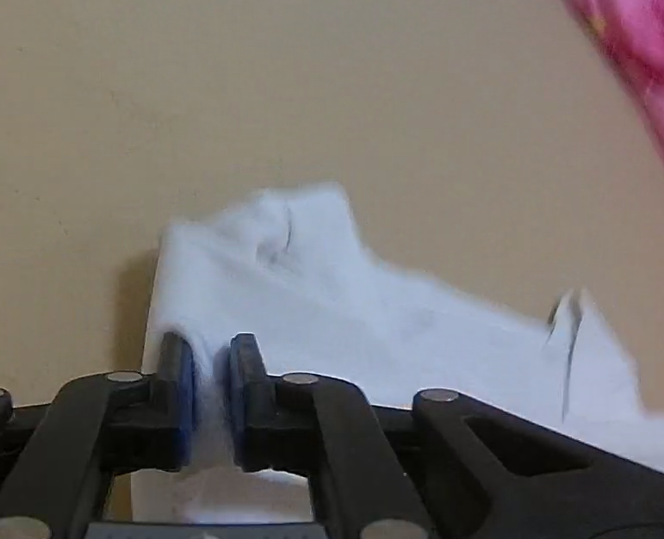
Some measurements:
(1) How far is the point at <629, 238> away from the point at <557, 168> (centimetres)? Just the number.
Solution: 15.8
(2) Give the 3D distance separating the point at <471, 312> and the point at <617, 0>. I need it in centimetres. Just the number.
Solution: 113.5
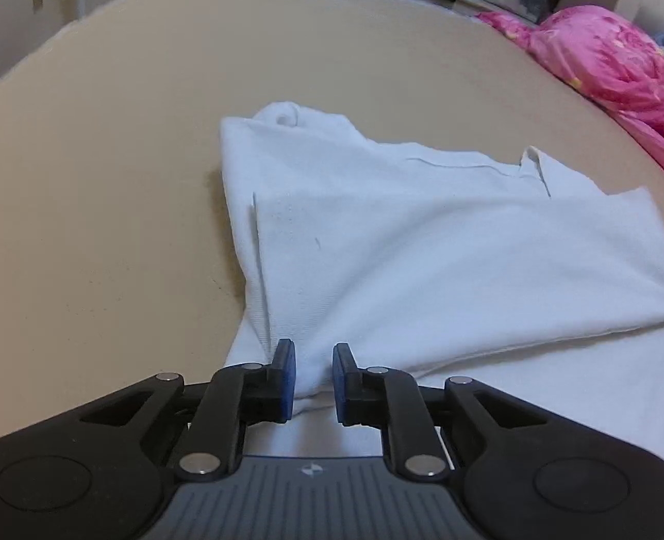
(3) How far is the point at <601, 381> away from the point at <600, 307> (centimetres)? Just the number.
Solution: 5.6
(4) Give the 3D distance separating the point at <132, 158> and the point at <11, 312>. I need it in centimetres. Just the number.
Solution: 14.0
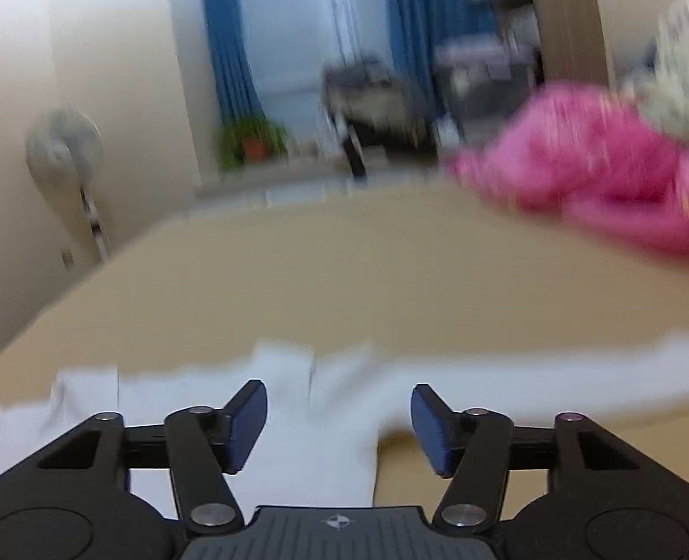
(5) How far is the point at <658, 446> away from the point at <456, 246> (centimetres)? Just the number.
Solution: 67.1
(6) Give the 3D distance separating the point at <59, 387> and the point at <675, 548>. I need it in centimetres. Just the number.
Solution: 70.3
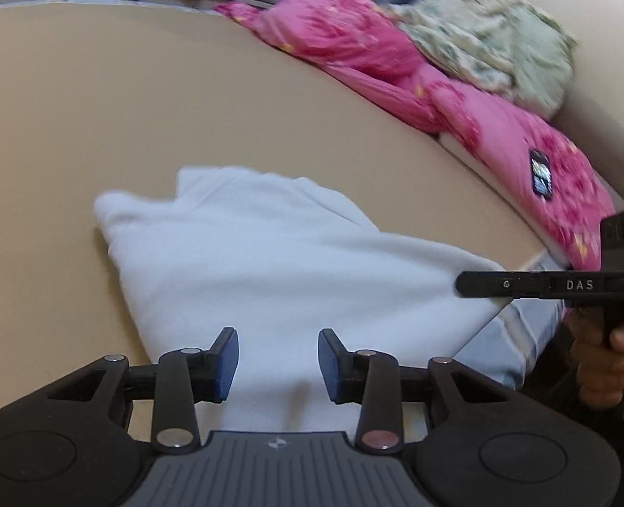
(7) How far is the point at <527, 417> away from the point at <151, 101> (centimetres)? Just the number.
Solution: 60.8
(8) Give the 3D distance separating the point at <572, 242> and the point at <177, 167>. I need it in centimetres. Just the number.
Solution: 99.8
